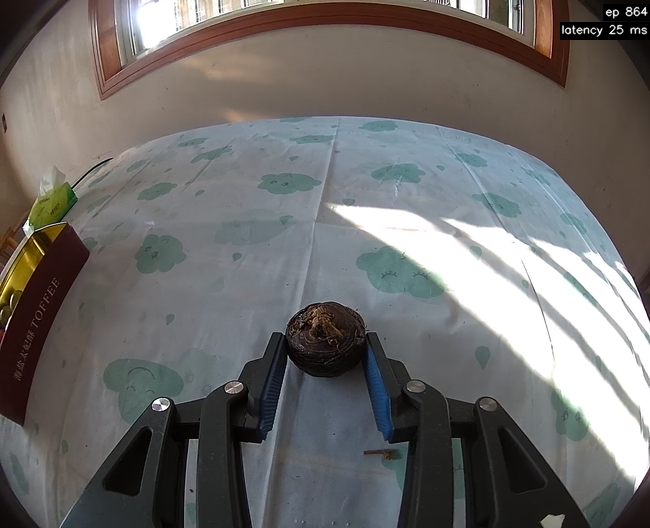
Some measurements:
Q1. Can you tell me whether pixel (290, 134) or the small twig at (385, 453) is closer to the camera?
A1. The nearer one is the small twig at (385, 453).

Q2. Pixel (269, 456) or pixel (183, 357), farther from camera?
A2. It would be pixel (183, 357).

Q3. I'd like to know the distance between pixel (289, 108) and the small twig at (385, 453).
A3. Approximately 0.710 metres.

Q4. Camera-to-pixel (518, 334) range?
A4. About 0.125 metres.

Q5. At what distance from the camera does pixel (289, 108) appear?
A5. Estimated at 0.553 metres.

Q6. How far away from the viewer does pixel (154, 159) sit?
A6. Looks like 0.353 metres.

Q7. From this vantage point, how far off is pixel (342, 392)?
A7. It's about 0.116 metres away.

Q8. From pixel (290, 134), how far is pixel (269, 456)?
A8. Around 0.395 metres.

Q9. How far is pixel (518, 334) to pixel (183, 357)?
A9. Somewhere around 0.214 metres.

